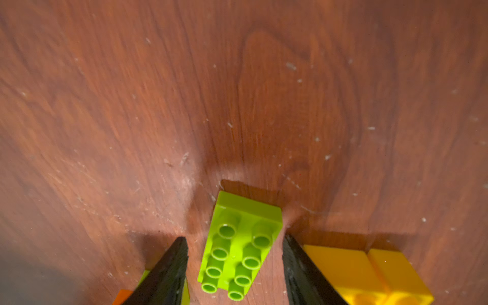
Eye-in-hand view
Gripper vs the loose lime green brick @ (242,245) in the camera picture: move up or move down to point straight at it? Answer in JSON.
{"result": "up"}
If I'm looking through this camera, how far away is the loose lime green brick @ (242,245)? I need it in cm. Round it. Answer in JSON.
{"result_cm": 8}
